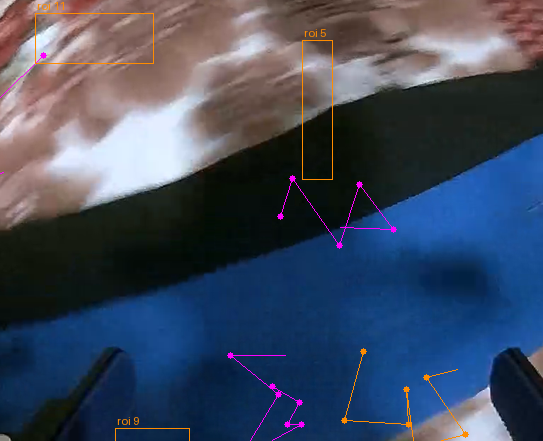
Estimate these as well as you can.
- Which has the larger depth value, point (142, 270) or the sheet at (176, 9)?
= sheet at (176, 9)
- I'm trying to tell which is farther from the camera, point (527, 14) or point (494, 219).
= point (527, 14)
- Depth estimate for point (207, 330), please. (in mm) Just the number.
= 225
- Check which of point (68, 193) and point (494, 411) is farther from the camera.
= point (68, 193)
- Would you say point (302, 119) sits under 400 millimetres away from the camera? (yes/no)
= yes
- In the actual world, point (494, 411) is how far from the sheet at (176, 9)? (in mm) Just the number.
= 380
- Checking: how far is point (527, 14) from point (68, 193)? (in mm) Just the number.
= 386
